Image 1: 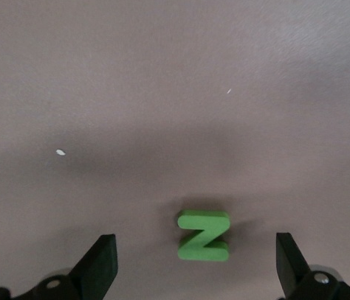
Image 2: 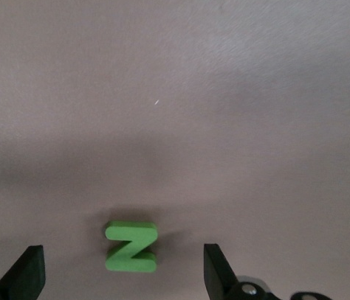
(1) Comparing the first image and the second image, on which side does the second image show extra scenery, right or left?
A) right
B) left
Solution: A) right
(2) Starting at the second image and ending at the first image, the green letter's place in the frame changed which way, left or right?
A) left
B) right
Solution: B) right
